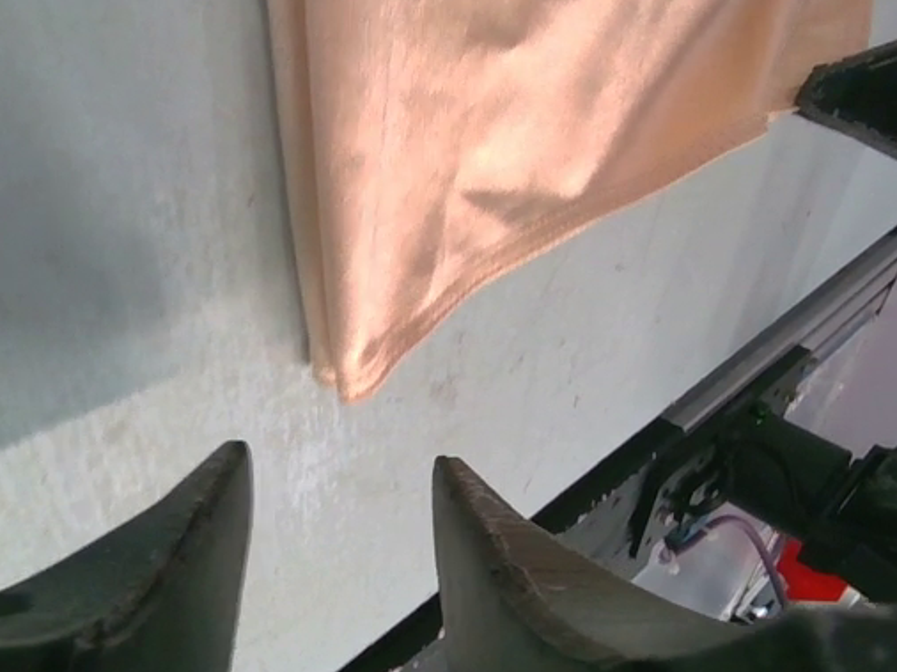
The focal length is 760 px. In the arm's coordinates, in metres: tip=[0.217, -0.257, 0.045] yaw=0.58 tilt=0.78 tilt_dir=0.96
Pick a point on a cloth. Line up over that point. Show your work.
Cloth: pixel (513, 85)
Going straight down, the gripper lands at: (227, 388)
Gap right in the picture ≈ 0.088 m
Gap up in the picture ≈ 0.051 m
Picture right, in the arm's axes = (cos(yaw), sin(yaw)) = (cos(0.58), sin(0.58)) = (0.836, 0.548)
Picture up, in the arm's axes = (-sin(yaw), cos(yaw)) = (-0.548, 0.836)
Move = gap right × picture right + gap up × picture up = 0.088 × (0.836, 0.548) + 0.051 × (-0.548, 0.836) = (0.046, 0.091) m
New position = tip + move = (0.217, -0.257) + (0.046, 0.091) = (0.263, -0.166) m
Length of the move = √(0.046² + 0.091²) = 0.102 m
Lined up before the move (within 0.02 m)? 0.102 ≥ 0.02, so no
